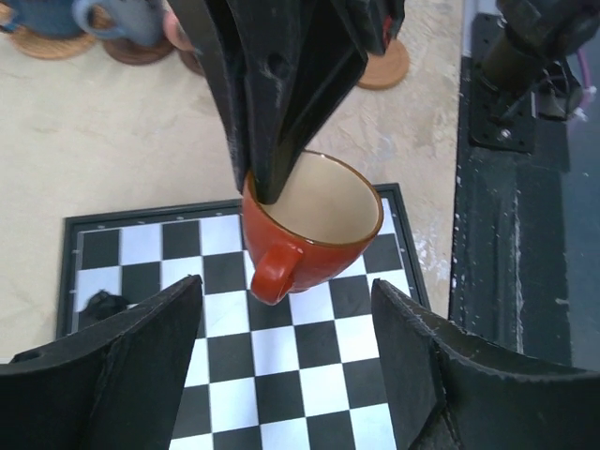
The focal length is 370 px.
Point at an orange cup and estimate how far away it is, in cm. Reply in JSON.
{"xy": [303, 238], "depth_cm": 14.7}
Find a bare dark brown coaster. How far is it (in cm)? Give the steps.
Pixel: (124, 51)
Edges: (107, 52), (172, 51)
Span in pixels = √((172 − 107)² + (52 − 51)²) = 65 px
True span ≈ 7.2 cm
Depth = focal length × true span / span in pixels = 370 × 7.2 / 65 = 41.0 cm
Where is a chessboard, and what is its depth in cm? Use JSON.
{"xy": [284, 375], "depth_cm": 29.6}
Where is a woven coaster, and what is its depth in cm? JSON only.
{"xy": [386, 70], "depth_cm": 42.9}
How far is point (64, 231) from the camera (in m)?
0.33
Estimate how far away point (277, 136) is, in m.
0.14
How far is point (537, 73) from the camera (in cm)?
38.6
